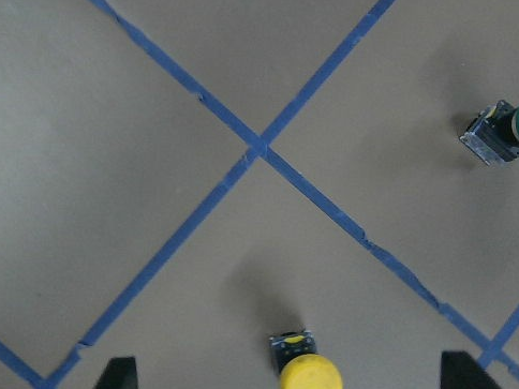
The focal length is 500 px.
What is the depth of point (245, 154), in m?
0.383
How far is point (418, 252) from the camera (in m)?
0.386
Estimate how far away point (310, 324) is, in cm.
37.9
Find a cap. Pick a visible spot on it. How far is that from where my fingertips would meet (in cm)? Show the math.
Where the fingertips would meet: at (285, 366), depth ≈ 16.0 cm
Cap: at (309, 379), depth ≈ 29.8 cm
Ahead = object depth - fingertip depth = 29.8 - 16.0 = 13.8 cm
Right of the fingertips ≈ 2.4 cm
Down from the fingertips ≈ 5.8 cm
Straight-line distance = √(ahead² + right² + down²) = √(13.8² + 2.4² + 5.8²) = 15.2 cm
